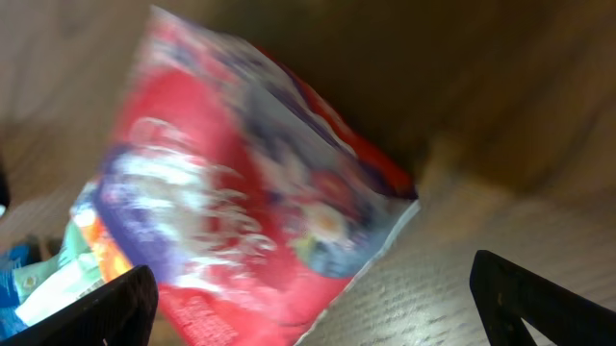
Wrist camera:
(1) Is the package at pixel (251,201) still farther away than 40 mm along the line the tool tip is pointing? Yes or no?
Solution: no
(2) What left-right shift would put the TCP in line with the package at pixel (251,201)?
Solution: 2.0 cm left
